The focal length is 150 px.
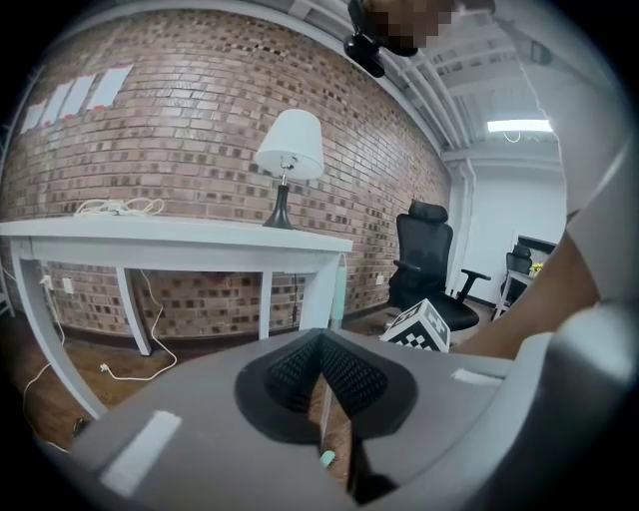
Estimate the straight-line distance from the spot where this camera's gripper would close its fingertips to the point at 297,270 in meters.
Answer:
0.18

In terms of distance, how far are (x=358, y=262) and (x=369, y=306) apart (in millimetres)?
559

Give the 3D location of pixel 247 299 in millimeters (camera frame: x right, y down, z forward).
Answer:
(-415, 261, 799)

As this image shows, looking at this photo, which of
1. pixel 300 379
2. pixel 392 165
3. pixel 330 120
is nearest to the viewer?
pixel 300 379

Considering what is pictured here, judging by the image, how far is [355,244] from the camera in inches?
45.86

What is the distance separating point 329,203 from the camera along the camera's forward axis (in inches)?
37.86

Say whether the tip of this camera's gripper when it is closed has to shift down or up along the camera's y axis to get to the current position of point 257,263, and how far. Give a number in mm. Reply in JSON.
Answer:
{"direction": "up", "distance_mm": 38}

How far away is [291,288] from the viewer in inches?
36.92

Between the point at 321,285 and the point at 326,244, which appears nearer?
the point at 326,244

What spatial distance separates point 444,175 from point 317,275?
3308mm

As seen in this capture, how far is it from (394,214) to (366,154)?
0.64m

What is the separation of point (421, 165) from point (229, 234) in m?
2.28

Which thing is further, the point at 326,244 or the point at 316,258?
the point at 316,258

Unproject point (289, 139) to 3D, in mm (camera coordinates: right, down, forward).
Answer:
(-78, -299, 329)

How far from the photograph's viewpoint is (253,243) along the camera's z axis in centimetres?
20.1

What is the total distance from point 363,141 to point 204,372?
1401mm

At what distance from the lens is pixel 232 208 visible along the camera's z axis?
669 mm

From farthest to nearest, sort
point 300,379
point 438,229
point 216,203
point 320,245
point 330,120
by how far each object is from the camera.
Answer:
point 438,229 → point 330,120 → point 216,203 → point 320,245 → point 300,379

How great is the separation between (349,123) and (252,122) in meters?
0.71

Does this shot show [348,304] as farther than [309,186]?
Yes

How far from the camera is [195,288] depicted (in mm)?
636

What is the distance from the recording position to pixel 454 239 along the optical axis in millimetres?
2406

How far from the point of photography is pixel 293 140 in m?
0.33

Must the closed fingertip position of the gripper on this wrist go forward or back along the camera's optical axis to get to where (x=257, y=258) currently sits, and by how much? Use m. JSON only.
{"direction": "forward", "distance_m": 0.129}

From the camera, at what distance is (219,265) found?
0.21 meters

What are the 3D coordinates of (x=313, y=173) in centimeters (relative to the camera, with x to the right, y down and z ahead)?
(-2.1, -27.3, 46.6)

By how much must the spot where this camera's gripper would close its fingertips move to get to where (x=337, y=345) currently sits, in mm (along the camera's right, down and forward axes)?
(3, 3, -26)
